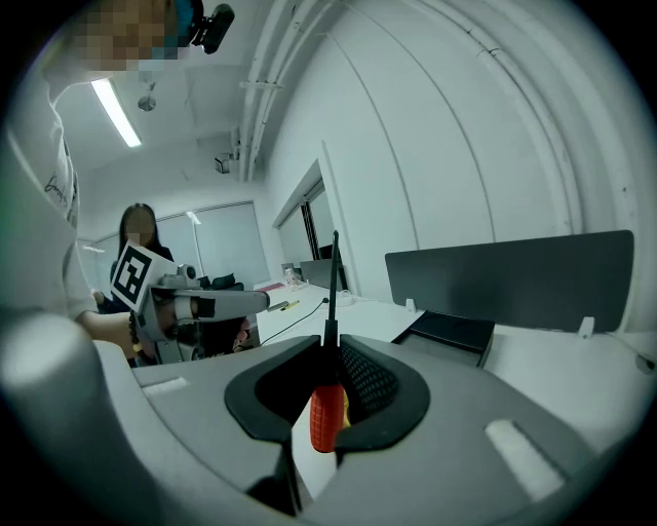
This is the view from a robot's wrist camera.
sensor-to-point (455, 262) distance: 39.6 cm
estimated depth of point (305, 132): 115.1 cm
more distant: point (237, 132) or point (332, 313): point (237, 132)
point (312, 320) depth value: 76.4 cm
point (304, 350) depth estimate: 8.7 cm
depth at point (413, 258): 52.8 cm
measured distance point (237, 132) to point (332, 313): 304.3 cm
